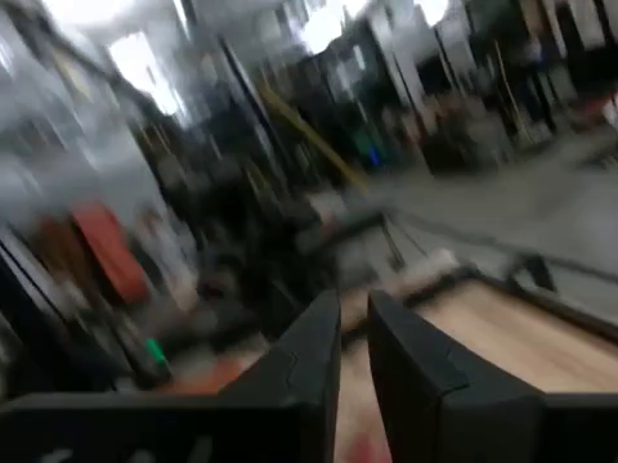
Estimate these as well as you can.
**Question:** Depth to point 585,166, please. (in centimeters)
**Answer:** 359.9 centimeters

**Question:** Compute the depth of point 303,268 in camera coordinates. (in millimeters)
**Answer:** 469 millimeters

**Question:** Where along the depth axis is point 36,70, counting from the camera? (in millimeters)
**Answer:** 4427 millimeters

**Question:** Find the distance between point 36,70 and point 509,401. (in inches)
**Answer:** 217.9 inches

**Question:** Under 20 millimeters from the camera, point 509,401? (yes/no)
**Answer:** no

